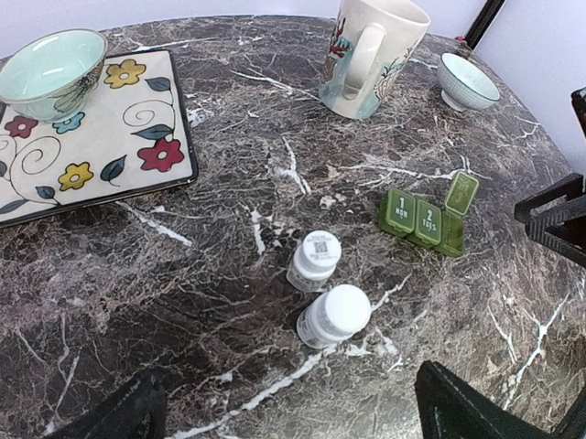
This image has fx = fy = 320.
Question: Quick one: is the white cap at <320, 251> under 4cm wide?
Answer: yes

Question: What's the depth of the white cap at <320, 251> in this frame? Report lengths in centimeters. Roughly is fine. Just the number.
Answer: 20

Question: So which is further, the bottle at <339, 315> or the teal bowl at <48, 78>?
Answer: teal bowl

